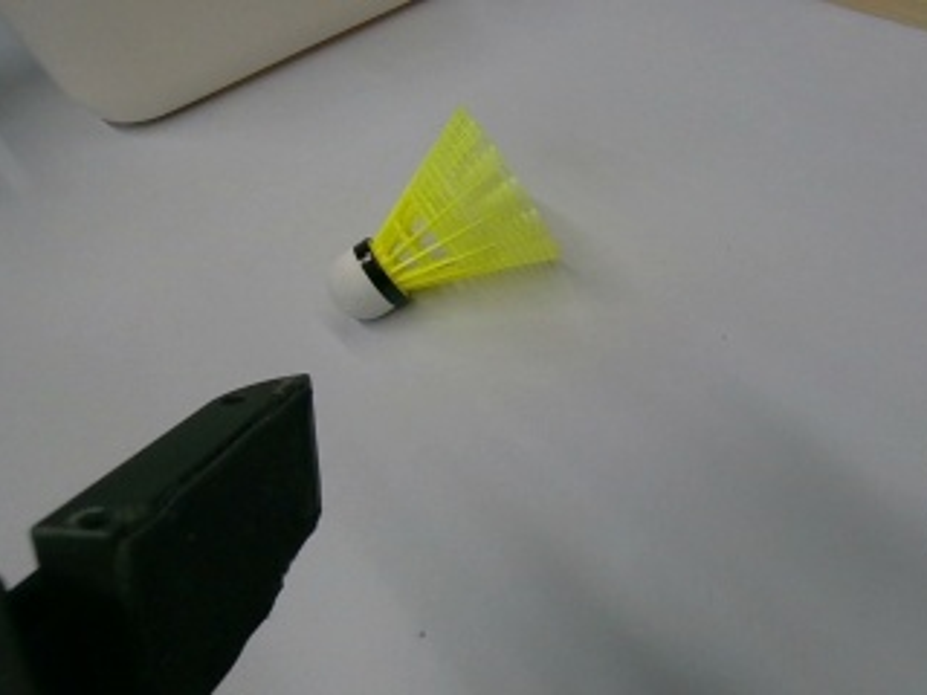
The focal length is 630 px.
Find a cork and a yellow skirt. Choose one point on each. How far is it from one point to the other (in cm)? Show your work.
Cork: pixel (354, 282), depth: about 22.1 cm
Yellow skirt: pixel (476, 204), depth: about 21.1 cm
Gap in the image plane: about 5.1 cm
Depth gap = 22.1 - 21.1 = 1.0 cm
Straight-line distance = sqrt(gap in the image plane^2 + depth gap^2) = sqrt(5.1^2 + 1.0^2) = 5.2 cm
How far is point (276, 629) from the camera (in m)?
0.170
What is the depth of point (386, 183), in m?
0.292
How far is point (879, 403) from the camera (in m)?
0.195
